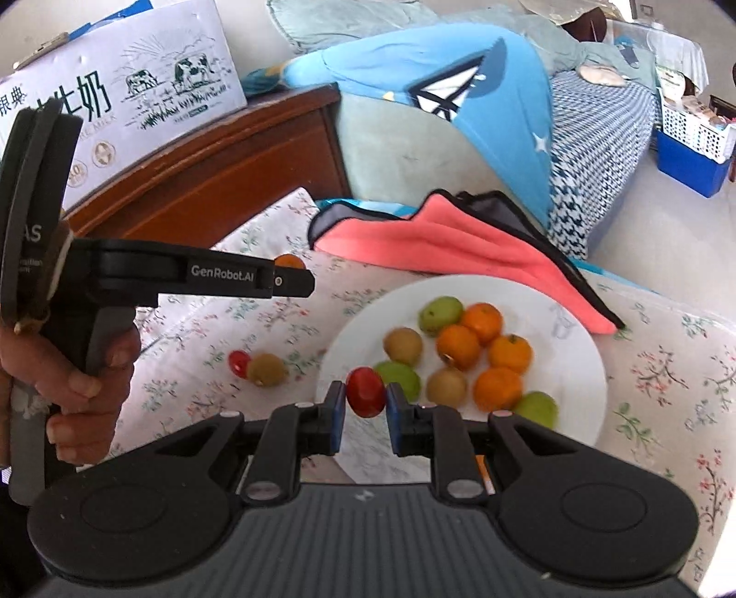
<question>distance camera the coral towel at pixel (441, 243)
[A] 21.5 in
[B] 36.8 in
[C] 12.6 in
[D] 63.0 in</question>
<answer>C</answer>
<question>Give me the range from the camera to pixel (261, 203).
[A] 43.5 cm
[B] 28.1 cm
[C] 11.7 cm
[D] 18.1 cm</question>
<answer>A</answer>
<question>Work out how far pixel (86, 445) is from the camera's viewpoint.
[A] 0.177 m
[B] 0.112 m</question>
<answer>B</answer>
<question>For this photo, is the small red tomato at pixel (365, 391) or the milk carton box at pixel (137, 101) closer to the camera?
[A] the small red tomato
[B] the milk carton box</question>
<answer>A</answer>
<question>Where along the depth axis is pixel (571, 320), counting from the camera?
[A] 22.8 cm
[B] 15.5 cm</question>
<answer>A</answer>
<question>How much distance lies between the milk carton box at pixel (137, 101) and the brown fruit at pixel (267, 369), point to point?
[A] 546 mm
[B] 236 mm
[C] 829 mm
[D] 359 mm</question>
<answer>D</answer>
